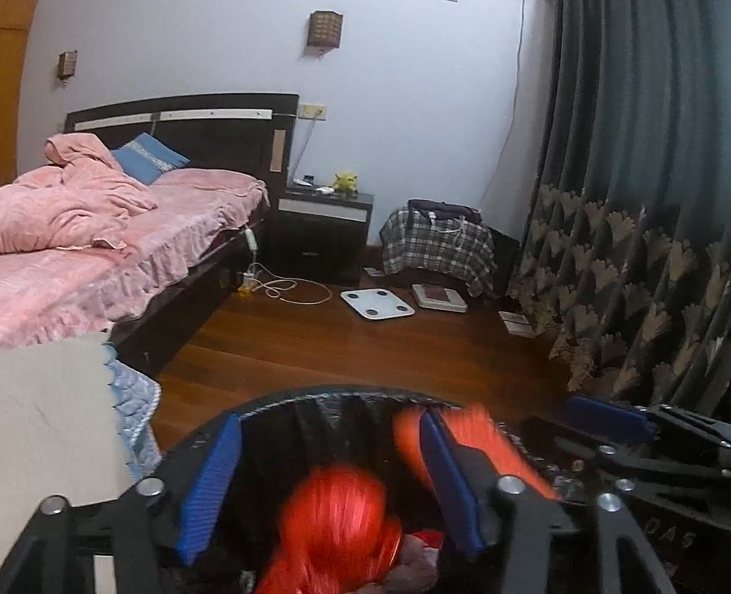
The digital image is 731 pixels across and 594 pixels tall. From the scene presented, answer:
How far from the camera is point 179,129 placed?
1.89m

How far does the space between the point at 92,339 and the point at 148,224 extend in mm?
819

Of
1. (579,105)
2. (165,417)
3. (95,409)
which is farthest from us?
(579,105)

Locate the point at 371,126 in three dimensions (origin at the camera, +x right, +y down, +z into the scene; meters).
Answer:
(0.051, -1.004, 1.941)

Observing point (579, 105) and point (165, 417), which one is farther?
point (579, 105)

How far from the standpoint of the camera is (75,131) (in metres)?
1.84

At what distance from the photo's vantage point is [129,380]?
416mm

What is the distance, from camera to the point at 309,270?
1.90 metres

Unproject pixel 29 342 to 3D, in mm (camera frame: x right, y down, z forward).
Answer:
(-656, 74, 464)

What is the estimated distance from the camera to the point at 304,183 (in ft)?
6.53

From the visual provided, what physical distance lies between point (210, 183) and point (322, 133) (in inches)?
28.58

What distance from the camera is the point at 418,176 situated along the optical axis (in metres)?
2.03

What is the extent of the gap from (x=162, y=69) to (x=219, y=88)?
0.50 meters

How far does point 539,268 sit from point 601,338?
68.4 cm

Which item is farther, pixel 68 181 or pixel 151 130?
pixel 151 130

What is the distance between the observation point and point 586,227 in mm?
1353

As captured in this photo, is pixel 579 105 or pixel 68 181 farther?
pixel 579 105

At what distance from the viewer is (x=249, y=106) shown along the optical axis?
186.4cm

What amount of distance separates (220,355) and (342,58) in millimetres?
1790

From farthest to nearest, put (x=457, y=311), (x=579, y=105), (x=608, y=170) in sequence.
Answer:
(x=457, y=311) > (x=579, y=105) > (x=608, y=170)

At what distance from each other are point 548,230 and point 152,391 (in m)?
1.81

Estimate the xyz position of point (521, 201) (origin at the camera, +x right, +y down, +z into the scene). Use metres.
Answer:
(0.986, -0.609, 2.047)

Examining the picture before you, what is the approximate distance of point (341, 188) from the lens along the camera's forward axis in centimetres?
197.6
